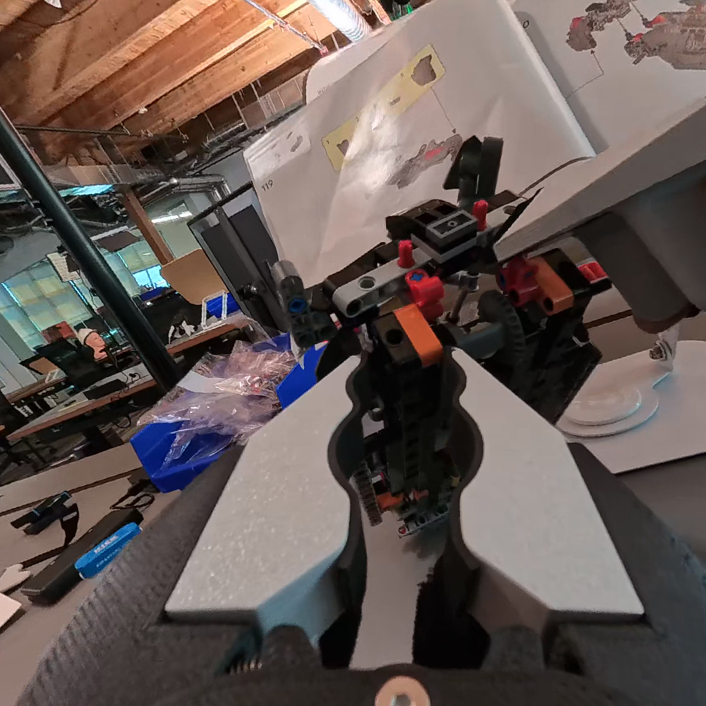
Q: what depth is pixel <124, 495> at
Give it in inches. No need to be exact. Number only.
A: 27
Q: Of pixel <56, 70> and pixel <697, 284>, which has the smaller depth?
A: pixel <697, 284>
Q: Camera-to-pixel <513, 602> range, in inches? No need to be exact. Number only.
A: 2
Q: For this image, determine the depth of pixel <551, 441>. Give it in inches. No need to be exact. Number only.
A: 3
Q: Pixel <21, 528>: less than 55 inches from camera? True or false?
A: True.
